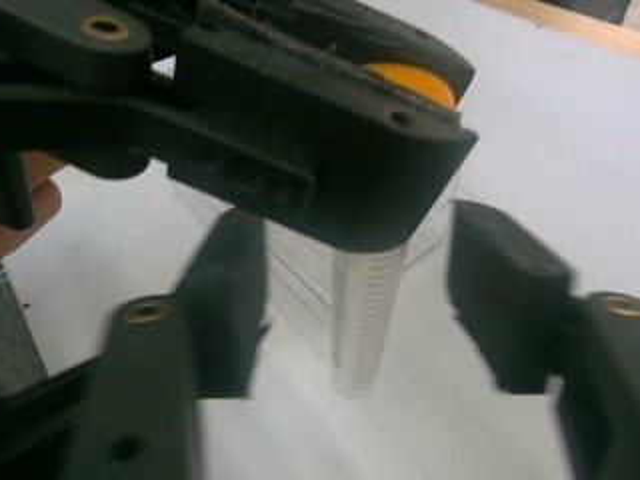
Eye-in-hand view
<question>Which has the larger distance to the camera, pixel 75,357 or pixel 239,241?</question>
<answer>Pixel 75,357 sits farther back.</answer>
<question>Can you see whether pixel 491,351 or pixel 87,327 is farther from the camera?</question>
<answer>Pixel 87,327.</answer>
<question>Depth estimate for pixel 609,361, please. Round it.</question>
<answer>6 centimetres from the camera.</answer>
<question>Tell me the distance between pixel 263,407 and pixel 87,327. Round it.</question>
<answer>roughly 11 centimetres</answer>
<question>What depth does the camera see pixel 569,109 at? Round it.</question>
<answer>Pixel 569,109 sits about 33 centimetres away.</answer>
